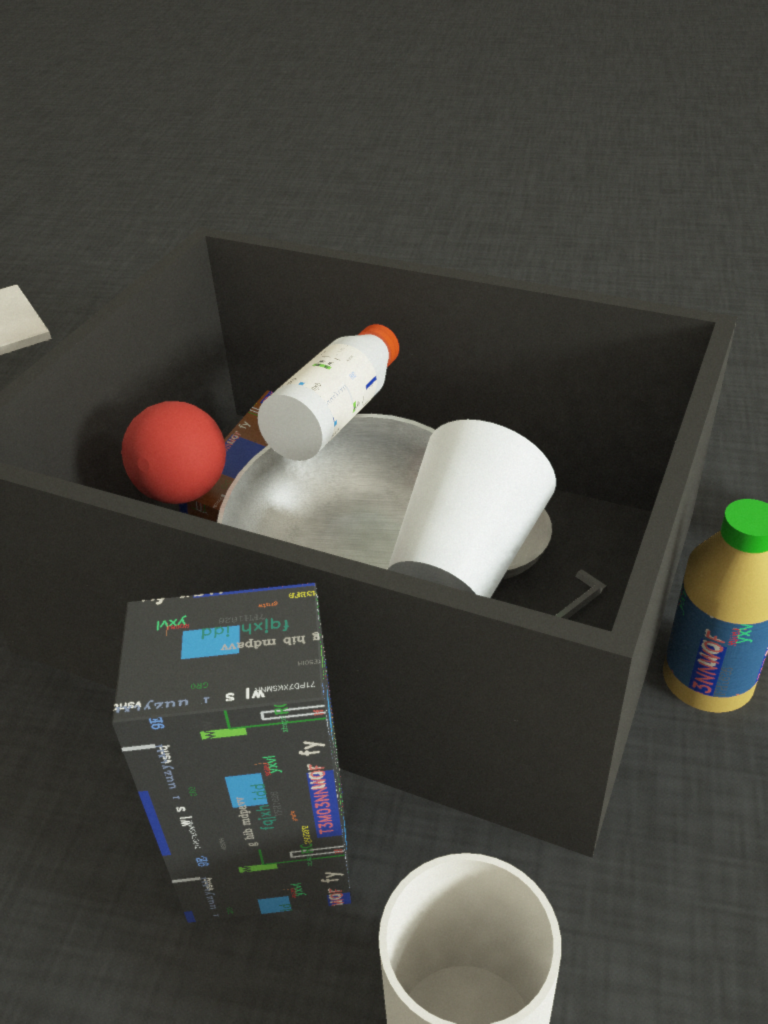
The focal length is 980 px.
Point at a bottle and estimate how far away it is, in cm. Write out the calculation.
Position in the image: (327, 393)
Edges: (306, 364), (355, 413)
Span in the image = sqrt((355 - 306)^2 + (413 - 364)^2) = 69 px
Real span ≈ 4.4 cm
Distance from the camera = focal length * real span / span in the image = 980 * 4.4 / 69 = 62.5 cm
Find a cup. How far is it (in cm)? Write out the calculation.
Position in the image: (472, 506)
Edges: (413, 488), (532, 526)
Span in the image = sqrt((532 - 413)^2 + (526 - 488)^2) = 125 px
Real span ≈ 6.8 cm
Distance from the camera = focal length * real span / span in the image = 980 * 6.8 / 125 = 53.3 cm
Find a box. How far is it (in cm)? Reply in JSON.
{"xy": [235, 749], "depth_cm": 42.0}
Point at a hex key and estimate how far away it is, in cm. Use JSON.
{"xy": [586, 596], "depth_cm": 66.6}
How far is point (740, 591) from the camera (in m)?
0.538
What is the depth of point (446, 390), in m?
0.741
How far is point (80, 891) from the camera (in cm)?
53.4
